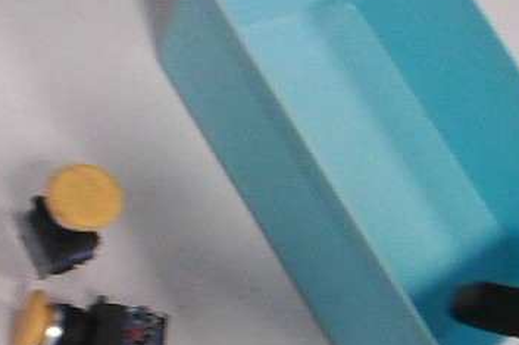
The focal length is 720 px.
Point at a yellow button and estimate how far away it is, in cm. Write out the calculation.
Pixel: (84, 198)
Endpoints: (83, 165), (83, 229)
Apparent size = 229 - 165 = 64 px
Physical size ≈ 3.6 cm
Depth = focal length * physical size / apparent size = 720 * 3.6 / 64 = 40.5 cm
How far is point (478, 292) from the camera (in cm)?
22.5
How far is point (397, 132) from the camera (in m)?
0.622
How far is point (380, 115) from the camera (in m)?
0.617
